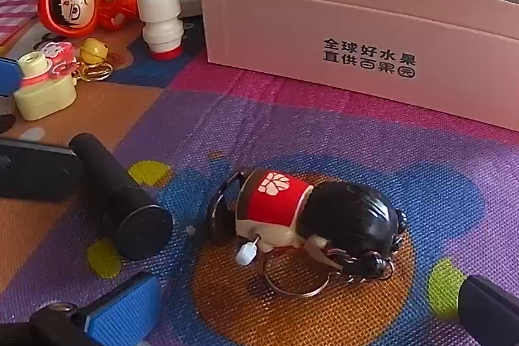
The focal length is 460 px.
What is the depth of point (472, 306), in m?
0.124
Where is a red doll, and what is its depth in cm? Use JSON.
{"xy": [75, 5], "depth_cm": 27.7}
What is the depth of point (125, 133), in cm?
21.9
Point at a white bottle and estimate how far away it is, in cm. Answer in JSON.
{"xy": [156, 2], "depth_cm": 24.6}
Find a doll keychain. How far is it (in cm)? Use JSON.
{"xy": [344, 223], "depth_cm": 14.3}
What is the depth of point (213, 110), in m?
0.233
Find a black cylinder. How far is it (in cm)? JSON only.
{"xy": [136, 223], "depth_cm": 14.4}
